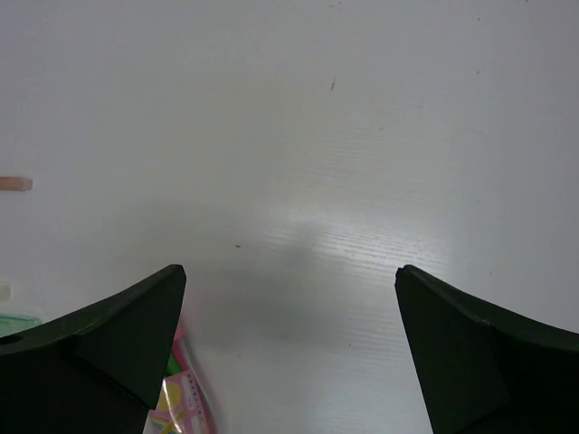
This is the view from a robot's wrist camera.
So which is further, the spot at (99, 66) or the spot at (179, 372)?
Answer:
The spot at (99, 66)
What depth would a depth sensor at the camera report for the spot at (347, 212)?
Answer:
304 mm
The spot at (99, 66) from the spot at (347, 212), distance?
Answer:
259 mm
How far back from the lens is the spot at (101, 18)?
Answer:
323 mm
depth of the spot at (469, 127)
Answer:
313 mm
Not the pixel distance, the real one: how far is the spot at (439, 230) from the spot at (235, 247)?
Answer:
175 mm
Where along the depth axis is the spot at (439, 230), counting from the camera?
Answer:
304 mm
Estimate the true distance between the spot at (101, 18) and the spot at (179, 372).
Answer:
321 mm
